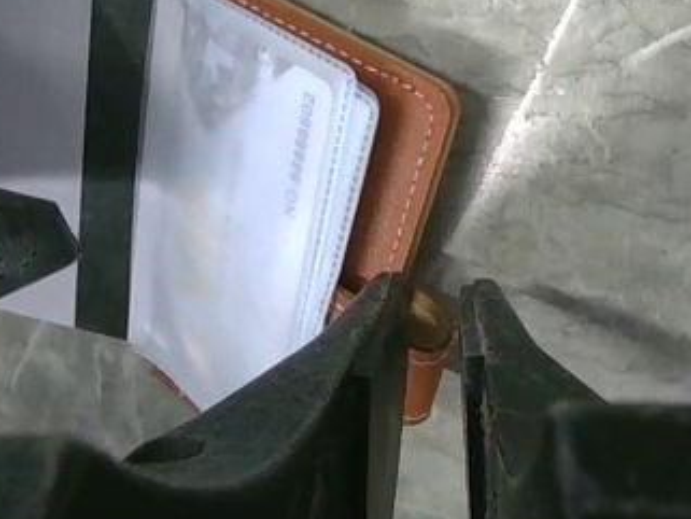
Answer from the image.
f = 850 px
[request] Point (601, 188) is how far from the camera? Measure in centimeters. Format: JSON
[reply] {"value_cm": 13.9}
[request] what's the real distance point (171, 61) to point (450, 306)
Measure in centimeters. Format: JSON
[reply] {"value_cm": 7.2}
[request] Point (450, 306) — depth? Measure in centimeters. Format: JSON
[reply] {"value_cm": 16.7}
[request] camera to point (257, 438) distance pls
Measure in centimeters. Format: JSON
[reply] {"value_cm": 8.4}
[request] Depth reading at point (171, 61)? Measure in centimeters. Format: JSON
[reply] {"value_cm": 16.8}
